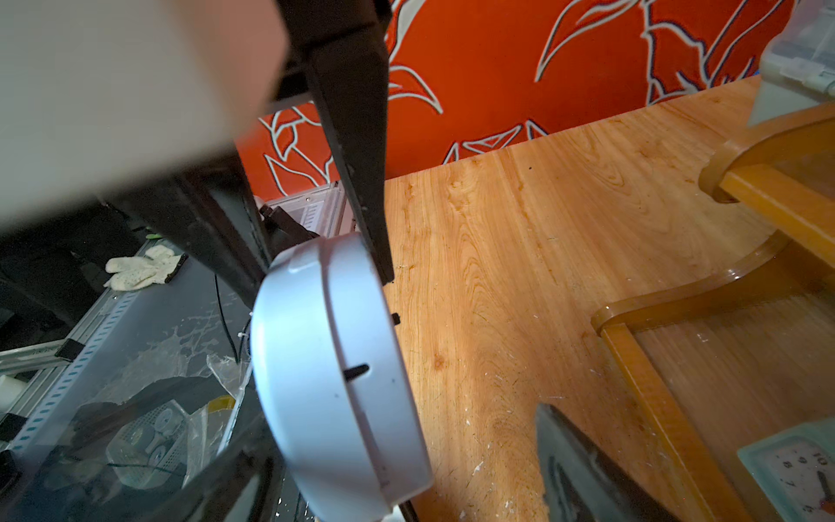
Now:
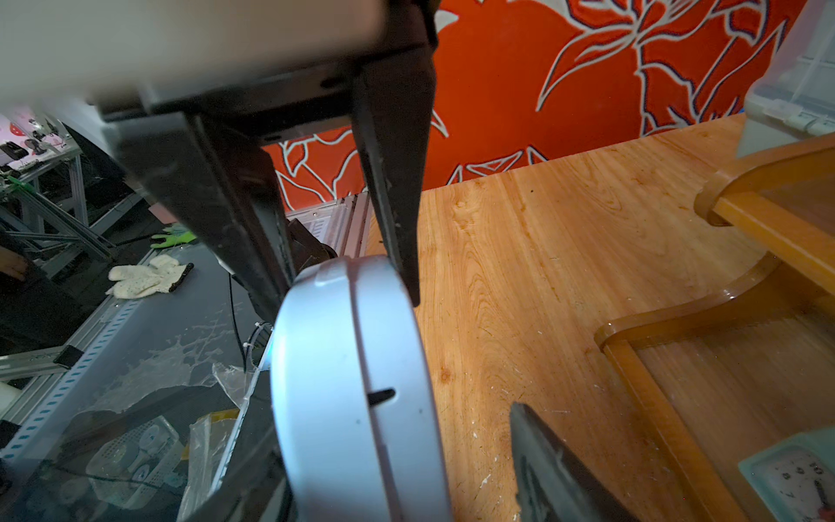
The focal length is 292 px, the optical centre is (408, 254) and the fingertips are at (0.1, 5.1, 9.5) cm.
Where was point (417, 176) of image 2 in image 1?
[378, 161]
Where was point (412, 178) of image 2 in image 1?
[373, 162]
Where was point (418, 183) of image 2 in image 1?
[379, 168]
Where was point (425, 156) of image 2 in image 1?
[385, 140]
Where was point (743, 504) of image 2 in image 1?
[741, 492]
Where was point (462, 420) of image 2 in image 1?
[455, 408]
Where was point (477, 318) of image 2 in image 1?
[471, 303]
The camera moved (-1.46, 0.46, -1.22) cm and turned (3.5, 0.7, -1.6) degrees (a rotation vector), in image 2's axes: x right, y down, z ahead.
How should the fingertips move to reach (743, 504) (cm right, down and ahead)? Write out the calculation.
Same point in image 1: (741, 492)
Lens distortion: small
Corrected for the turn = (741, 492) rotated by (-3.5, -0.7, 1.6) degrees = (744, 529)
Disparity in y = 529 − 504 = 25 px
Pixels from centre = 529 − 254 = 275 px
Depth = (focal length × move down − pixels from centre × move ahead) / disparity = (292 × 0.46 − 275 × (-1.22)) / 25 = (134.32 − (-335.5)) / 25 = 469.82 / 25 = 18.8 cm
Right of the camera ≈ 21.6 cm
Down from the camera ≈ 15.0 cm
From the fingertips = (right, down, depth) − fingertips = (21.6, 15.0, 18.8) − (0.1, 5.1, 9.5) = (21.5, 9.9, 9.3) cm
Is that point where the fingertips would close? no
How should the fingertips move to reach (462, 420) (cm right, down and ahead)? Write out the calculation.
Same point in image 1: (455, 408)
Lens distortion: small
Corrected for the turn = (455, 408) rotated by (-3.5, -0.7, 1.6) degrees = (448, 433)
Disparity in x = 448 − 462 = -14 px
Pixels from centre = 448 − 408 = 40 px
Depth = (focal length × move right − pixels from centre × move ahead) / disparity = (292 × (-1.46) − 40 × (-1.22)) / (-14) = (-426.32 − (-48.8)) / (-14) = -377.52 / (-14) = 27.0 cm
Right of the camera ≈ 5.0 cm
Down from the camera ≈ 14.4 cm
From the fingertips = (right, down, depth) − fingertips = (5.0, 14.4, 27.0) − (0.1, 5.1, 9.5) = (4.9, 9.3, 17.5) cm
Is that point where the fingertips would close? no
